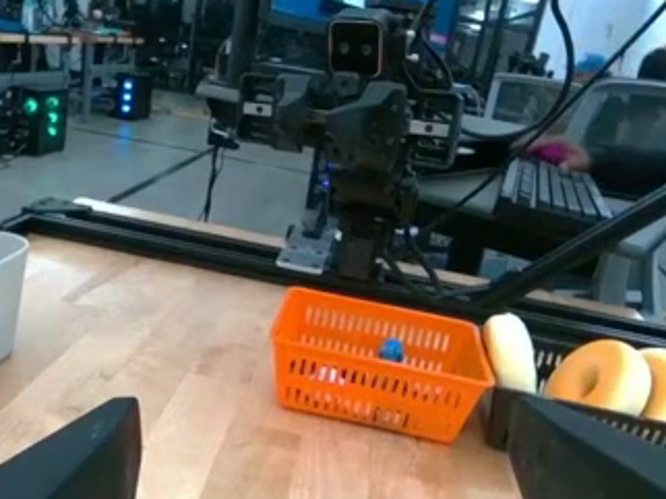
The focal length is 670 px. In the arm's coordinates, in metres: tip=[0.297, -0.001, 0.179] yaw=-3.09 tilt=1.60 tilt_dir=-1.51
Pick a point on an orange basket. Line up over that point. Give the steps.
Orange basket: pixel (414, 398)
Going straight down, the gripper lands: below the picture
Gap right in the picture ≈ 0.113 m
Gap up in the picture ≈ 0.314 m
Picture right, in the arm's axes = (cos(yaw), sin(yaw)) = (cos(-3.09), sin(-3.09)) = (-0.999, -0.052)
Picture up, in the arm's axes = (-sin(yaw), cos(yaw)) = (0.052, -0.999)
Move = gap right * picture right + gap up * picture up = 0.113 * (-0.999, -0.052) + 0.314 * (0.052, -0.999) = (-0.097, -0.320) m
New position = tip + move = (0.297, -0.001) + (-0.097, -0.320) = (0.200, -0.321) m
Distance to move = sqrt((-0.097)^2 + (-0.320)^2) = 0.334 m
Lined up before moving (within 0.02 m)? 0.334 >= 0.02, so no
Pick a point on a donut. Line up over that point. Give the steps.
Donut: pixel (602, 377)
Going straight down, the gripper lands: below the picture
Gap right in the picture ≈ 0.248 m
Gap up in the picture ≈ 0.335 m
Picture right, in the arm's axes = (cos(yaw), sin(yaw)) = (cos(-3.09), sin(-3.09)) = (-0.999, -0.052)
Picture up, in the arm's axes = (-sin(yaw), cos(yaw)) = (0.052, -0.999)
Move = gap right * picture right + gap up * picture up = 0.248 * (-0.999, -0.052) + 0.335 * (0.052, -0.999) = (-0.230, -0.348) m
New position = tip + move = (0.297, -0.001) + (-0.230, -0.348) = (0.067, -0.349) m
Distance to move = sqrt((-0.230)^2 + (-0.348)^2) = 0.417 m
Lined up before moving (within 0.02 m)? 0.417 >= 0.02, so no
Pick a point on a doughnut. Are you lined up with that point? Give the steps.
Doughnut: pixel (507, 338)
Going straight down, the gripper lands: below the picture
Gap right in the picture ≈ 0.175 m
Gap up in the picture ≈ 0.340 m
Picture right, in the arm's axes = (cos(yaw), sin(yaw)) = (cos(-3.09), sin(-3.09)) = (-0.999, -0.052)
Picture up, in the arm's axes = (-sin(yaw), cos(yaw)) = (0.052, -0.999)
Move = gap right * picture right + gap up * picture up = 0.175 * (-0.999, -0.052) + 0.340 * (0.052, -0.999) = (-0.157, -0.349) m
New position = tip + move = (0.297, -0.001) + (-0.157, -0.349) = (0.140, -0.350) m
Distance to move = sqrt((-0.157)^2 + (-0.349)^2) = 0.383 m
Lined up (within 0.02 m)? 0.383 >= 0.02, so no
